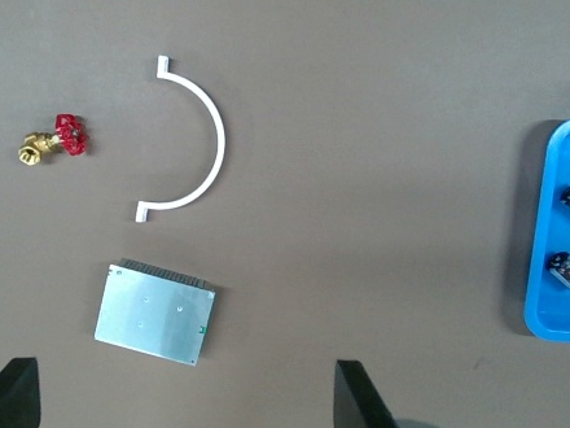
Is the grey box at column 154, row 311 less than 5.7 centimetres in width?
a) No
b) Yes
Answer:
a)
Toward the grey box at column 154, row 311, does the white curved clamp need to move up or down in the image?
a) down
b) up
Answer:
a)
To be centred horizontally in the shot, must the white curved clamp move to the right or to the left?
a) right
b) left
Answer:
a)
